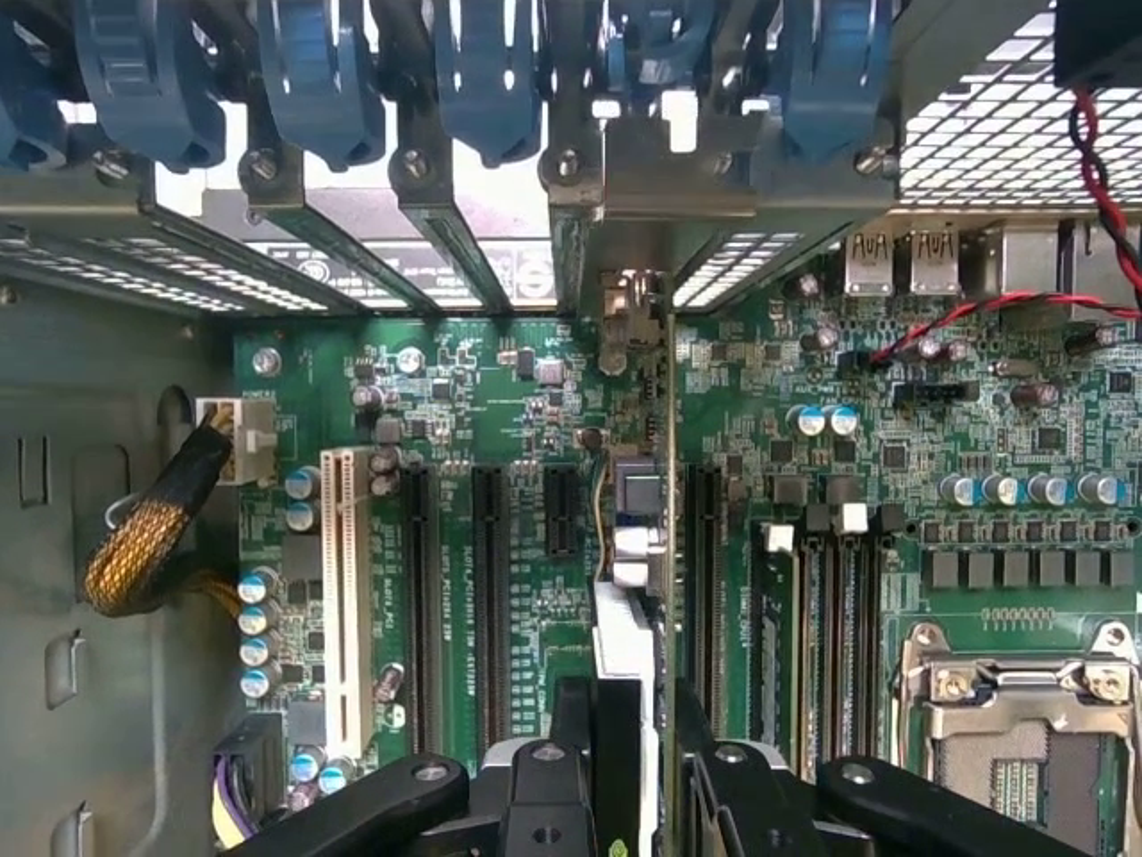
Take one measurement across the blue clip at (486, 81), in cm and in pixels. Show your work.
True span: about 1.1 cm
Opposite edges: (437, 86), (533, 77)
Span in the image = sqrt((533 - 437)^2 + (86 - 77)^2) = 96 px
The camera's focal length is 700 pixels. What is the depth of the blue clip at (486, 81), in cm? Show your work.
Distance from the camera = focal length * true span / span in the image = 700 * 1.1 / 96 = 8.0 cm
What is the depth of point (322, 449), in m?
0.20
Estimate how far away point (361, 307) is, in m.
0.19
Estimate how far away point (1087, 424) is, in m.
0.20
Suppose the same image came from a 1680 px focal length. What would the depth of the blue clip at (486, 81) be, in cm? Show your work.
Distance from the camera = focal length * true span / span in the image = 1680 * 1.1 / 96 = 19.3 cm
